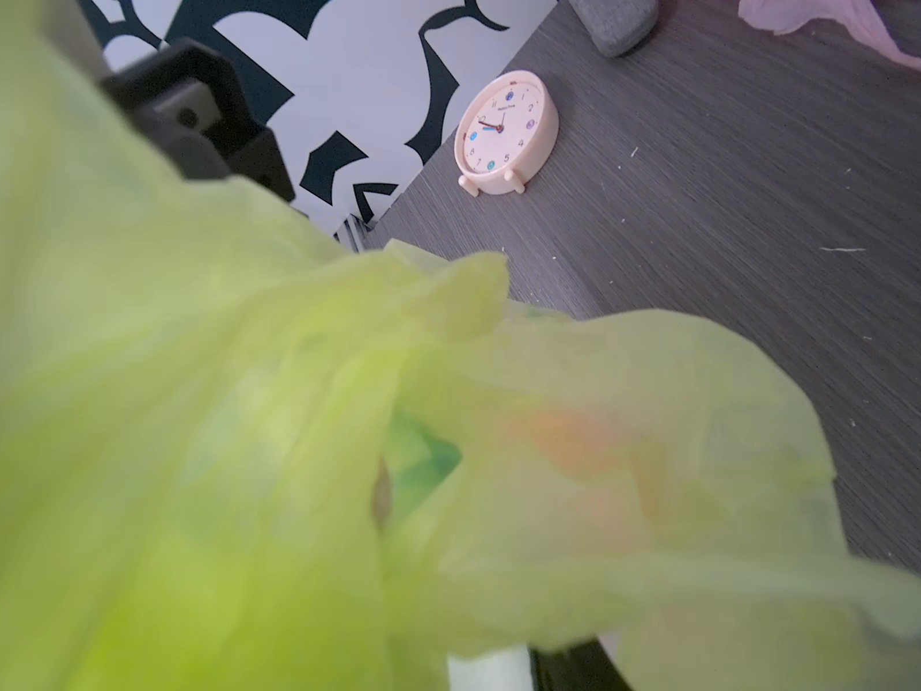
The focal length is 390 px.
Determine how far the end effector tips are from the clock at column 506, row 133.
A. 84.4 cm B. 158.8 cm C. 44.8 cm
C
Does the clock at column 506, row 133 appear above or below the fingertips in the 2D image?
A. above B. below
A
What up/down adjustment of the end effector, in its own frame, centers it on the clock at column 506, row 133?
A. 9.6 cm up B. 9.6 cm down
A
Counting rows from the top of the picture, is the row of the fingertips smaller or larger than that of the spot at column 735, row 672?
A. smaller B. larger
A
